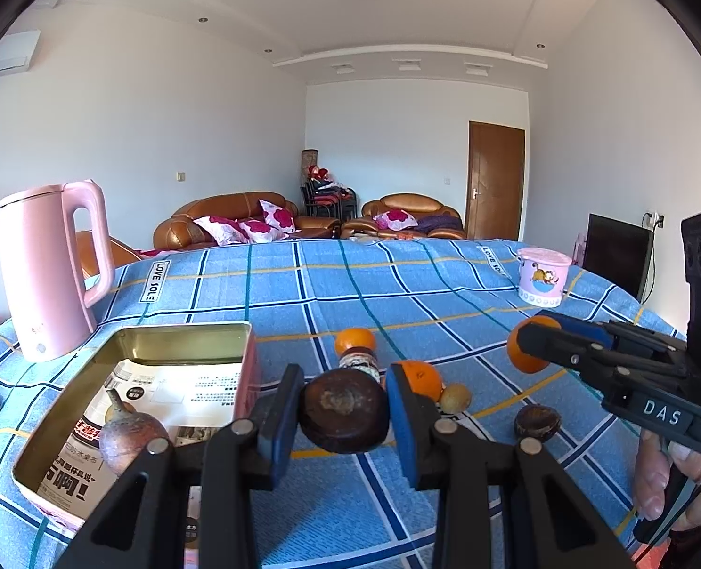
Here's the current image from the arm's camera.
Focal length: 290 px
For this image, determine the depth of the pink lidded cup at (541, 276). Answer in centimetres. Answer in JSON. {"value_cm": 40}
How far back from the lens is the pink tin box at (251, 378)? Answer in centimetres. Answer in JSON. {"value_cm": 19}
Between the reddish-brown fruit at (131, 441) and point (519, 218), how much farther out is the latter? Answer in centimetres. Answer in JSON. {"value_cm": 366}
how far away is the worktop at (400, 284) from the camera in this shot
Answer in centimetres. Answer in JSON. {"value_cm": 45}
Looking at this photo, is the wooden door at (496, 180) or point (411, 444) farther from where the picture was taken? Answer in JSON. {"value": "wooden door at (496, 180)"}
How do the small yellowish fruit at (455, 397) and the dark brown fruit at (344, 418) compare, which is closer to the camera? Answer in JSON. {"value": "dark brown fruit"}
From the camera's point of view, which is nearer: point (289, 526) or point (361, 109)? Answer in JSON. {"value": "point (289, 526)"}
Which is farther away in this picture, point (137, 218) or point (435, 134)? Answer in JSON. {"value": "point (435, 134)"}
